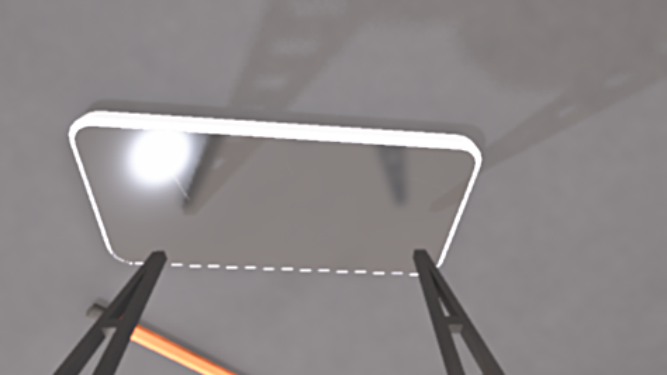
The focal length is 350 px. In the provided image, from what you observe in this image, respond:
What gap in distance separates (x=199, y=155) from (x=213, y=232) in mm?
38

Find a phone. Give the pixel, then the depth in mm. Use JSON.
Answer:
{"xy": [272, 191], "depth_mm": 133}

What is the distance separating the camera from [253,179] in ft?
0.42

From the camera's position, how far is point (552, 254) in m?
0.17

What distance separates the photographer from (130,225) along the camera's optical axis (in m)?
0.14

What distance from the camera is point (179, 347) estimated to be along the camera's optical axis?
0.20 metres

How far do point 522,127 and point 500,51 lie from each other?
33 millimetres

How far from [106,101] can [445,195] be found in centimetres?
12.9

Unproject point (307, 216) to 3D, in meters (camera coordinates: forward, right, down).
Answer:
(0.142, -0.011, 0.012)

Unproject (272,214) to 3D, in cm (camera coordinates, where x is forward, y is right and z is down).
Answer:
(14.0, -2.5, 1.0)

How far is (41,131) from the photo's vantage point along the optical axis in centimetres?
12.2

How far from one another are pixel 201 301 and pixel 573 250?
7.37 inches

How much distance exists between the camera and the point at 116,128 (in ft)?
0.37

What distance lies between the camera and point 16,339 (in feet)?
0.64

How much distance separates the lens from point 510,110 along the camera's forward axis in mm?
127

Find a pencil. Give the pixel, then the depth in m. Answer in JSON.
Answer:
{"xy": [186, 357], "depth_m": 0.204}
